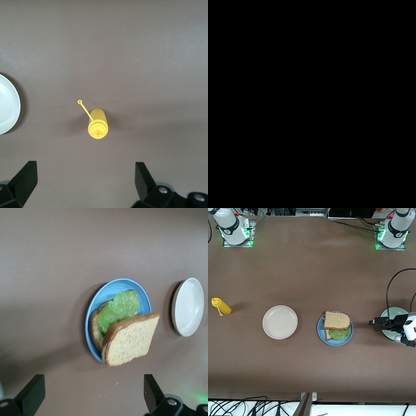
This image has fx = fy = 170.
Depth estimate for the spot at pixel (97, 38), please. Reply in plain English.
About 19.2 in from the camera.
Of the two, the bottle at (97, 122) and the spot at pixel (151, 190), which one is farther back? Reply in plain English.
The bottle at (97, 122) is further.
Range to the spot at pixel (52, 179)? Reply in plain English.
It's roughly 21.9 in from the lens.
Relative to the camera, is the spot at pixel (20, 184) farther off than the spot at pixel (71, 119)?
no
